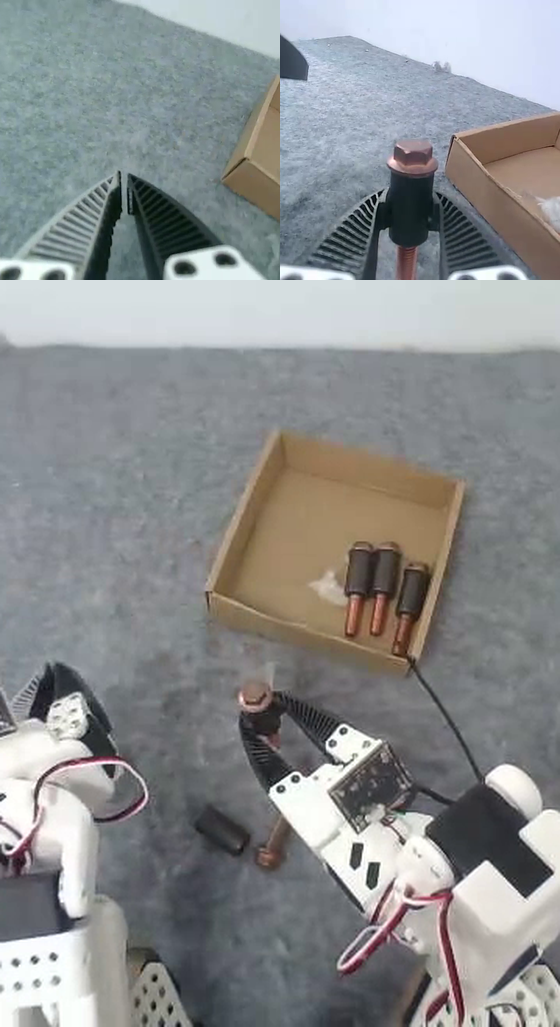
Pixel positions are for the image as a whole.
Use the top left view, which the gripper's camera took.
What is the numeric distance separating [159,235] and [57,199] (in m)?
0.120

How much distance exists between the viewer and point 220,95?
0.342m

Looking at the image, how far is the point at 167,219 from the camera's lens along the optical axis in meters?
0.094

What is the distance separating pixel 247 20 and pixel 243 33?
0.073 feet

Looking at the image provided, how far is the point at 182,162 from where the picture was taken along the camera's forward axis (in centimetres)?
23.1

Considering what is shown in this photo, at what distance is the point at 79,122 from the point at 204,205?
0.128 metres

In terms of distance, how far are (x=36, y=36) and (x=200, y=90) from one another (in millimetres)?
214

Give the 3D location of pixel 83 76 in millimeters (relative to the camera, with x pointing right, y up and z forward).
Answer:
(-58, 66, 276)

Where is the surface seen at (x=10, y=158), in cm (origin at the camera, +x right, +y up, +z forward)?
(-9.5, -1.4, 19.8)

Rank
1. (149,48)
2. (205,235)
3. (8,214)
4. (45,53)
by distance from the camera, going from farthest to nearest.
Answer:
1. (149,48)
2. (45,53)
3. (8,214)
4. (205,235)

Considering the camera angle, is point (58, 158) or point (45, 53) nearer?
point (58, 158)

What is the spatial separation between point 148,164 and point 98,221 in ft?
0.440

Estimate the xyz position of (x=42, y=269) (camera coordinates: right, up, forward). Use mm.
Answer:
(-25, -33, 69)

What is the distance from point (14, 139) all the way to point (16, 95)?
0.049 meters

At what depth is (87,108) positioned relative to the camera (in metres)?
0.247

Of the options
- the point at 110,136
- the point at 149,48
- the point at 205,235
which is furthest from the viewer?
the point at 149,48

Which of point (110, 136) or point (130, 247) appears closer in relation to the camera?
point (130, 247)

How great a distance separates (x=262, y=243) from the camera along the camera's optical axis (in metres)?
0.200

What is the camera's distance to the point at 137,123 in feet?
0.816

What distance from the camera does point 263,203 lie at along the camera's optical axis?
0.694 feet

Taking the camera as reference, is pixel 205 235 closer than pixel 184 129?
Yes

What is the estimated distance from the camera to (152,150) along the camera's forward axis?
0.763ft

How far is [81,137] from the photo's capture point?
224 mm
